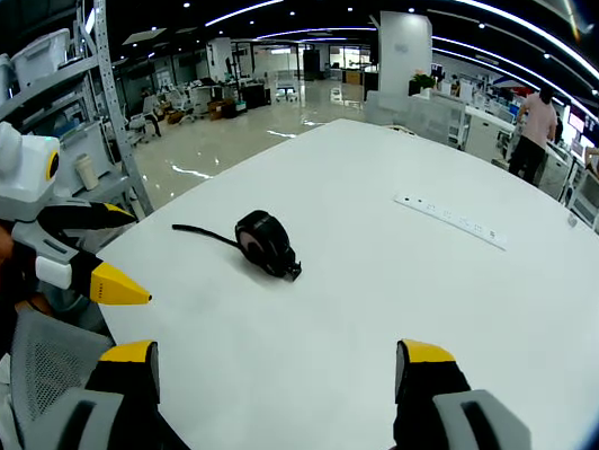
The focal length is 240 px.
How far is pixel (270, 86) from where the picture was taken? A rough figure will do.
Around 5.19 m.
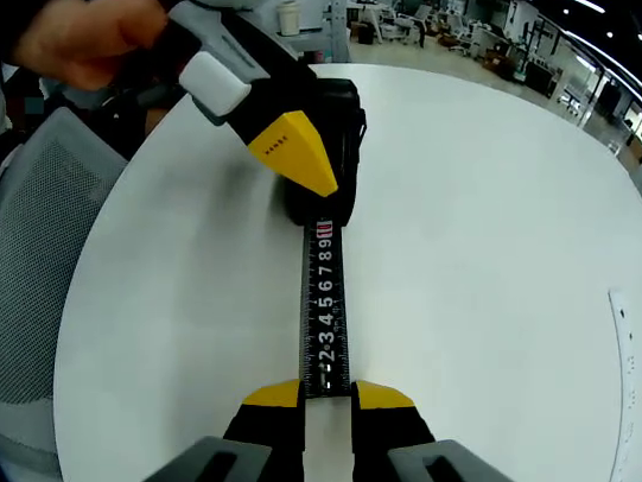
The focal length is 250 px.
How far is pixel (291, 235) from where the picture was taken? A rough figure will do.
Around 0.17 m.
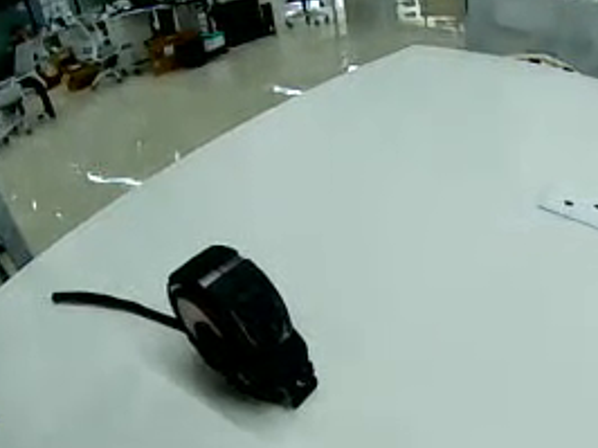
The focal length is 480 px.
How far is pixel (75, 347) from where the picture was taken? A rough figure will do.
Around 0.36 m.
